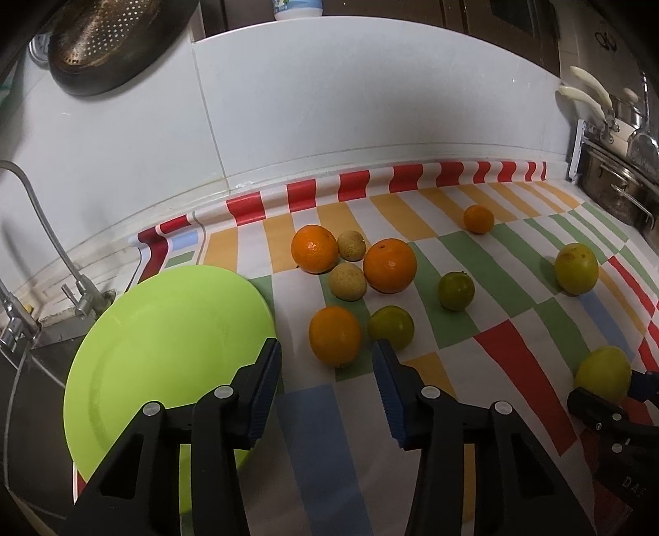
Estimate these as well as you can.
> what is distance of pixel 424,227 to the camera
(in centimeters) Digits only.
25.5
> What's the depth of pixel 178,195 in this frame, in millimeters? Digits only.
277
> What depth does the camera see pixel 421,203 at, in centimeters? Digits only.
29.6
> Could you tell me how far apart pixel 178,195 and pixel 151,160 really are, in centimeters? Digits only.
6.3
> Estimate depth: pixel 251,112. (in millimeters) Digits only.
237
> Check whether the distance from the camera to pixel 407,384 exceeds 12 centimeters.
No.
